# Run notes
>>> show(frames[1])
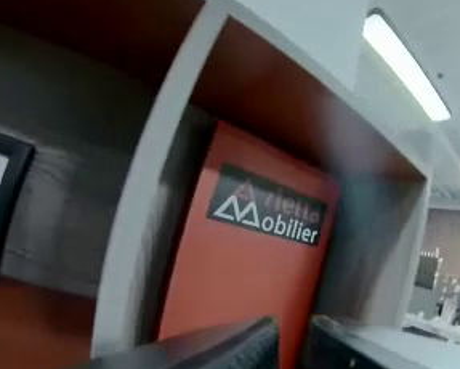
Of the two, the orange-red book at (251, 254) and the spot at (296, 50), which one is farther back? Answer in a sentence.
In this photo, of the orange-red book at (251, 254) and the spot at (296, 50), the more distant one is the orange-red book at (251, 254).

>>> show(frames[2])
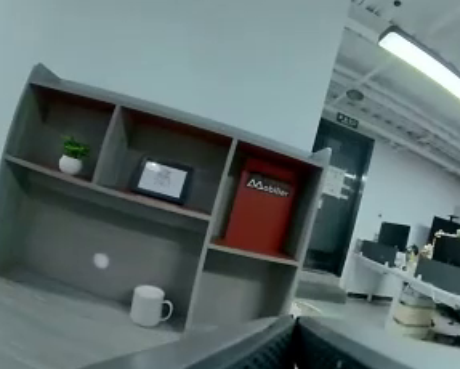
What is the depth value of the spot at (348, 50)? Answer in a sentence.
The camera sees the spot at (348, 50) at a depth of 2.151 m.

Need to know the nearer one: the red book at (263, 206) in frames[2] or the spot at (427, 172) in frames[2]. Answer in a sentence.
Between the red book at (263, 206) in frames[2] and the spot at (427, 172) in frames[2], the one that comes first in depth is the red book at (263, 206) in frames[2].

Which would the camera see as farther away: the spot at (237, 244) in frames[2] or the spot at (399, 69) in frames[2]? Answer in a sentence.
Between the spot at (237, 244) in frames[2] and the spot at (399, 69) in frames[2], the object deeper in the scene is the spot at (399, 69) in frames[2].

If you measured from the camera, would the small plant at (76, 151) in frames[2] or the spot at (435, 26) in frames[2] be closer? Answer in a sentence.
Of the spot at (435, 26) in frames[2] and the small plant at (76, 151) in frames[2], the one nearer the lens is the small plant at (76, 151) in frames[2].

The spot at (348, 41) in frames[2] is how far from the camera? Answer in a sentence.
Relative to the camera, the spot at (348, 41) in frames[2] sits at a depth of 2.012 m.

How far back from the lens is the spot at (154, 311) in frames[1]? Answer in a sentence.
The distance from the camera to the spot at (154, 311) in frames[1] is 0.221 m.

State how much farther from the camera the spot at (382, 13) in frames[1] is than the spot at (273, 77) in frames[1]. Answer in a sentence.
Relative to the spot at (273, 77) in frames[1], the spot at (382, 13) in frames[1] is further back by 0.911 m.

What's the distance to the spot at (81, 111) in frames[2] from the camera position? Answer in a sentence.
The estimated depth of the spot at (81, 111) in frames[2] from the camera is 0.724 m.

